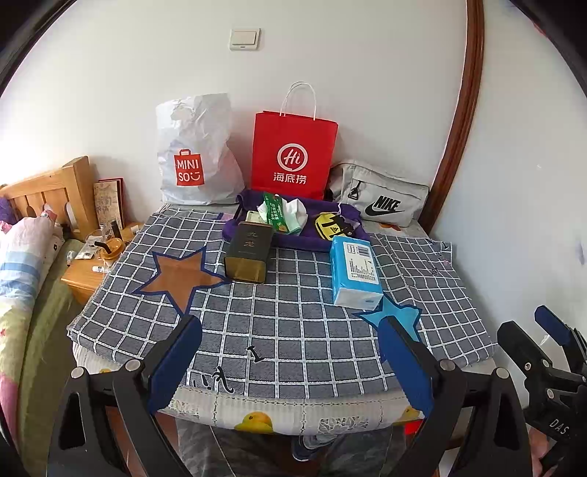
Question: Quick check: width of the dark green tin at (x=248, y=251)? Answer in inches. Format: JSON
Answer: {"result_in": 3.0}

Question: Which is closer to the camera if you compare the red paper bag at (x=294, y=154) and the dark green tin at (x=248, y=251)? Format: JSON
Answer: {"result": "dark green tin"}

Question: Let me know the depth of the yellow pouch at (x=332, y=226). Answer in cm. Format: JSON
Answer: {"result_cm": 58.9}

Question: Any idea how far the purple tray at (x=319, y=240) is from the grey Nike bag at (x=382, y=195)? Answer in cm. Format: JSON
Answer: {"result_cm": 30.3}

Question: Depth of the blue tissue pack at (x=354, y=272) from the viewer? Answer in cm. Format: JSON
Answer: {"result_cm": 41.4}

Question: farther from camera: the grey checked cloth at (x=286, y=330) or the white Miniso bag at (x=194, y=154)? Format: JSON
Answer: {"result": "white Miniso bag"}

